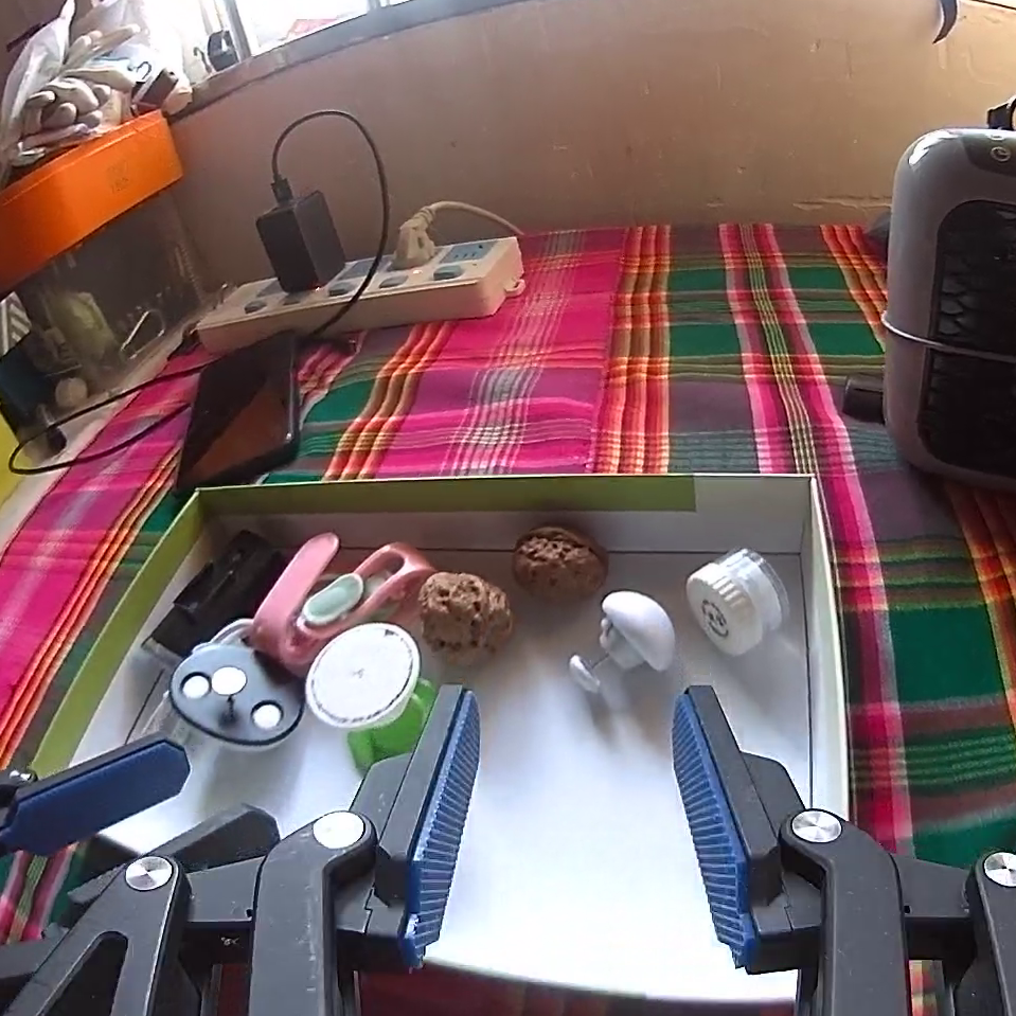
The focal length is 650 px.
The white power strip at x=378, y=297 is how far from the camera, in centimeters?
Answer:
38.3 cm from the camera.
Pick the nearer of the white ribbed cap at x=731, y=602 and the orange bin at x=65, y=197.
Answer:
The white ribbed cap, it seems.
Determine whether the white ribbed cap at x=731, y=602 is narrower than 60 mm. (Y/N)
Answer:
Y
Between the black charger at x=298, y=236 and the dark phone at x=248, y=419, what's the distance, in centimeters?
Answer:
Approximately 15.0 cm.
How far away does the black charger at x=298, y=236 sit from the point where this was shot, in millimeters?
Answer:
Roughly 384 mm from the viewpoint.
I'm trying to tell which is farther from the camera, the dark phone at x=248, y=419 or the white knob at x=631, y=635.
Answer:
The dark phone is more distant.
